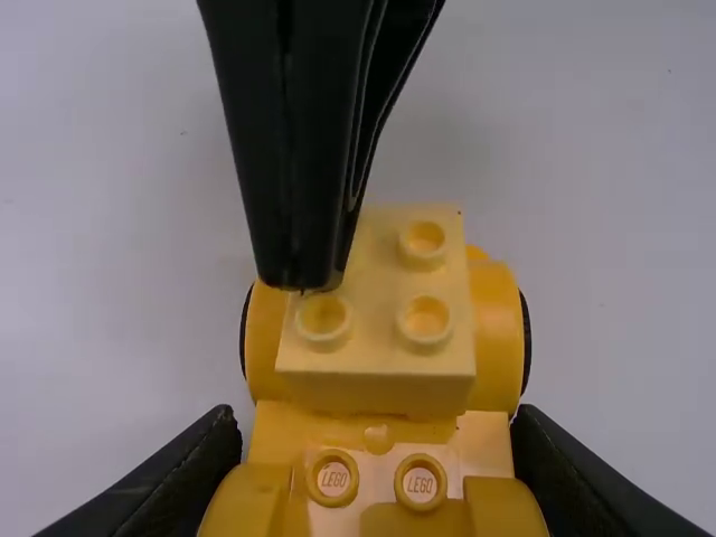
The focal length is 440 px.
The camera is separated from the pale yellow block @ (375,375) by 7.4 centimetres.
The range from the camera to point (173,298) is 12.7 centimetres.
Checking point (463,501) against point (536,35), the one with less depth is point (463,501).
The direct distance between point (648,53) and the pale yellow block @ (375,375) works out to 19.8 centimetres.
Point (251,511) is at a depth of 7.0 centimetres.
